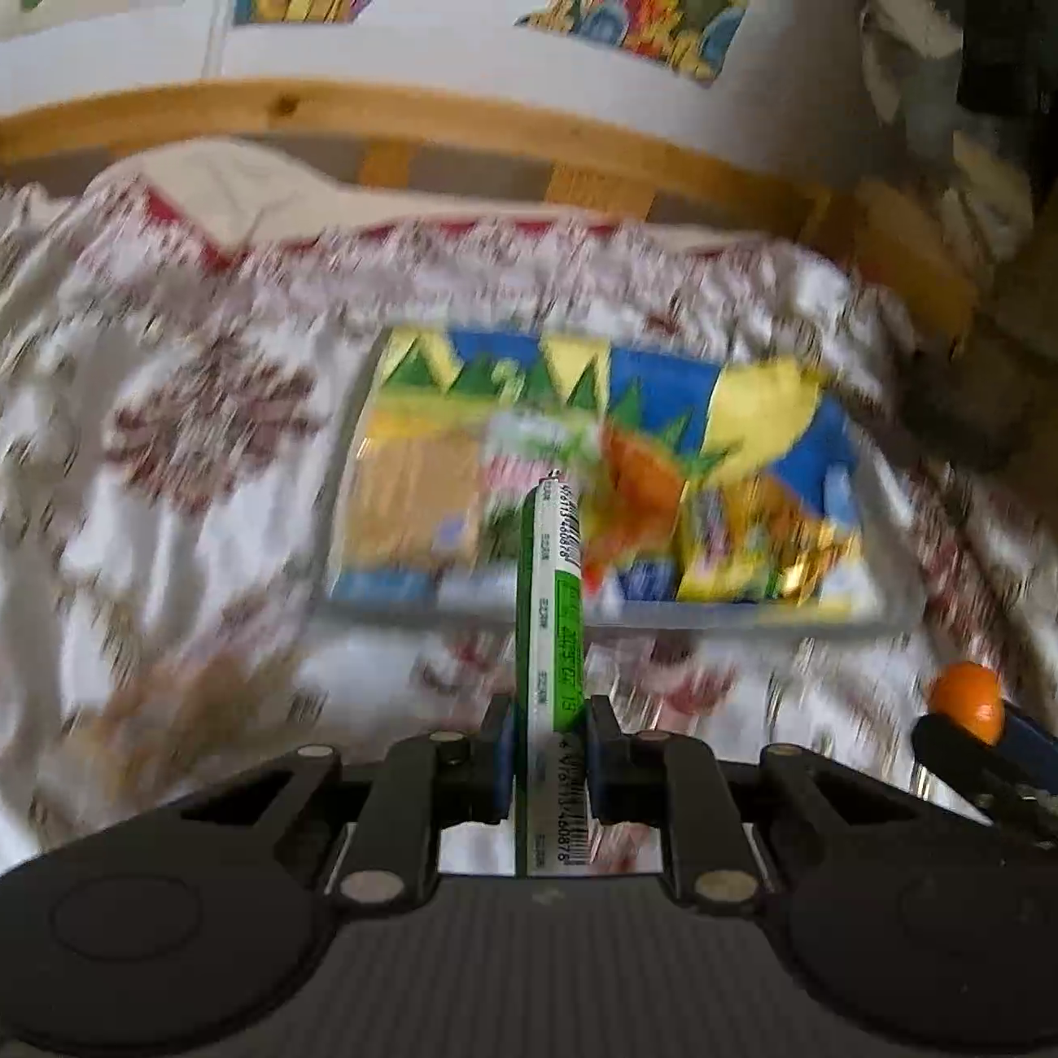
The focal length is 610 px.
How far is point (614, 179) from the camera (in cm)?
54.3
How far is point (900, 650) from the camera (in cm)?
37.0
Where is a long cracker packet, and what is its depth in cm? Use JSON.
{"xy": [552, 817], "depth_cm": 12.9}
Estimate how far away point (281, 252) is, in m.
0.442
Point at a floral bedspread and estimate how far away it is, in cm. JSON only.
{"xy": [118, 413], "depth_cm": 34.4}
